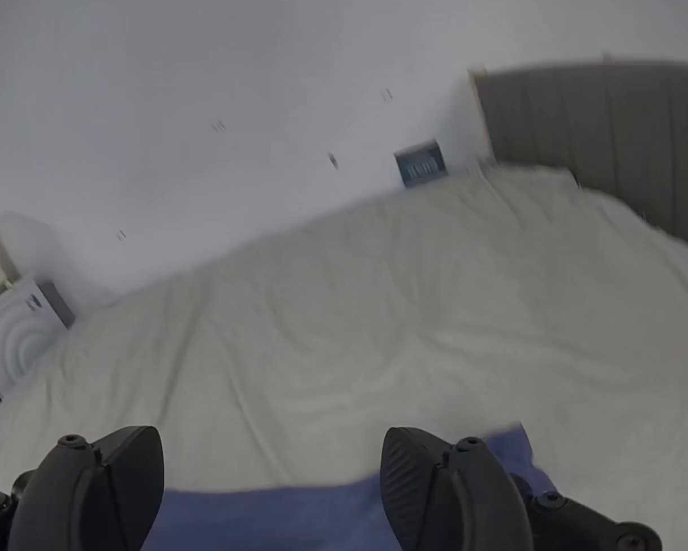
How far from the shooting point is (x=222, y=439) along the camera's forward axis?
0.405 metres

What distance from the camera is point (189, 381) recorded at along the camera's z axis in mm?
537

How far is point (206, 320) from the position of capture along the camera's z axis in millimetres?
738

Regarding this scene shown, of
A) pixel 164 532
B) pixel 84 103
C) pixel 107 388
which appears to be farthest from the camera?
pixel 84 103

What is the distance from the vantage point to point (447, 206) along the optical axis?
84.0cm

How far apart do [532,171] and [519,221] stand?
284 mm

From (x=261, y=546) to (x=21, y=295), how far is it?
1645 millimetres

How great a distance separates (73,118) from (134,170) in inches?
15.82

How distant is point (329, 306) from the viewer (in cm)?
62.8

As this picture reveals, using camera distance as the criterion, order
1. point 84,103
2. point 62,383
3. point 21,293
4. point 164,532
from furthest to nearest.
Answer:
point 21,293 → point 84,103 → point 62,383 → point 164,532

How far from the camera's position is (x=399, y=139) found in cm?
113.1

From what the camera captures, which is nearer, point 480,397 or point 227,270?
point 480,397

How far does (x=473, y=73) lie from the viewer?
966 mm

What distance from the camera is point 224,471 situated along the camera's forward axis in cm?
35.5

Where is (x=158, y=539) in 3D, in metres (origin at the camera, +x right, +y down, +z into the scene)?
(-0.209, 0.333, 0.261)

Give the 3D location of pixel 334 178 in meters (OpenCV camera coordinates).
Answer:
(-0.026, -0.361, 1.177)

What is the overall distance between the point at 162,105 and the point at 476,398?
1309 mm

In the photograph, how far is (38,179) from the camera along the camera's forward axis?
1.005 m

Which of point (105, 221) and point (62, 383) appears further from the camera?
point (105, 221)

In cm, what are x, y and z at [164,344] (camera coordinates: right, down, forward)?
(-43.4, 17.0, 69.1)

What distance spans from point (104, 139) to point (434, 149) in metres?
1.324

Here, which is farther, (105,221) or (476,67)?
(105,221)

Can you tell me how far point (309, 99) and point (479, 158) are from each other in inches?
26.28
